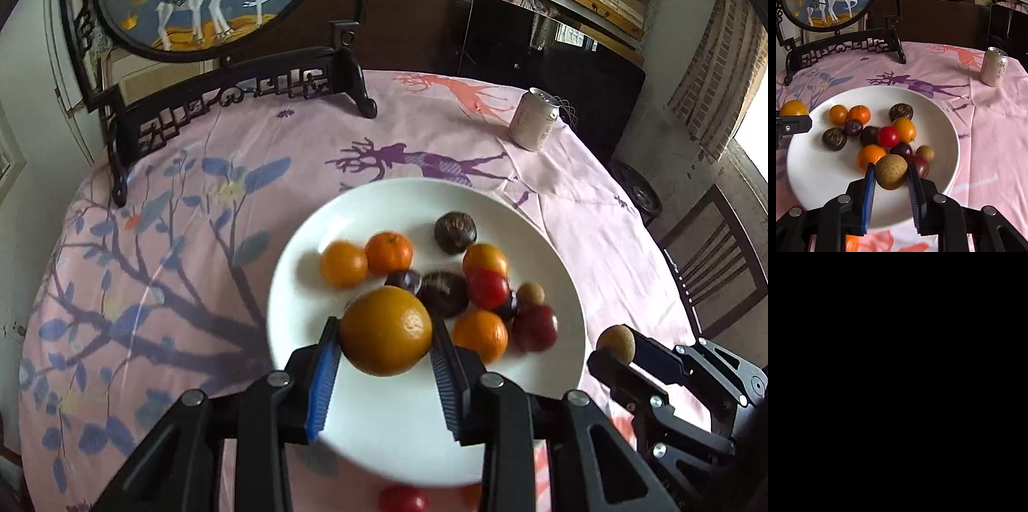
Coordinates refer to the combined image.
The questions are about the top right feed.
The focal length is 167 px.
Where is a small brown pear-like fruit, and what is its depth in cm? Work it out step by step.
Pixel: (891, 172)
Opposite edges: (891, 154), (891, 190)
Span in pixels = 190 − 154 = 36 px
Physical span ≈ 2.5 cm
Distance = focal length × physical span ÷ span in pixels = 167 × 2.5 ÷ 36 = 11.6 cm
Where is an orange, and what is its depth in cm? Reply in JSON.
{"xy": [852, 246], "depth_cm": 13.9}
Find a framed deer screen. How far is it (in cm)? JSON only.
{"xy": [838, 10], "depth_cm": 38.3}
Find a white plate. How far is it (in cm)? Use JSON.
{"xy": [819, 181], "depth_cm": 21.6}
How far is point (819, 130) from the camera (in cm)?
27.7
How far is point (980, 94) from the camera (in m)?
0.336
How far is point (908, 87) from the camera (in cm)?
36.0
